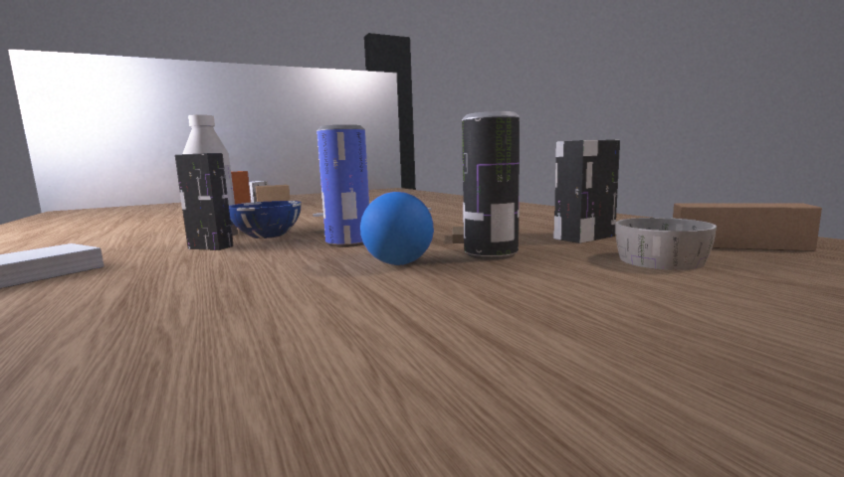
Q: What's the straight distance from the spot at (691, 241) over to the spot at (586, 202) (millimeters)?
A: 130
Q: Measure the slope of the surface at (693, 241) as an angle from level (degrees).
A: 85
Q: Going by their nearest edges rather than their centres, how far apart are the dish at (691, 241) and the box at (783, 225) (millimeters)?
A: 29
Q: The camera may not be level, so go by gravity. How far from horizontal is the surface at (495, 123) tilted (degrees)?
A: 90
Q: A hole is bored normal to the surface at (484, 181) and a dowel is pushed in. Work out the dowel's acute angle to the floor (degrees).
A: 0
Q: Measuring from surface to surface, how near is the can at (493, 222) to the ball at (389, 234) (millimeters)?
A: 34
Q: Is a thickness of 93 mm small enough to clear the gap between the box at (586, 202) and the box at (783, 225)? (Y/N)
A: N.
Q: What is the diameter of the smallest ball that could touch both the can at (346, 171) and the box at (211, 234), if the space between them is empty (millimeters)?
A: 111
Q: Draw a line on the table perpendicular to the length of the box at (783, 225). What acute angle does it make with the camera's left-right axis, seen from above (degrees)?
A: 70
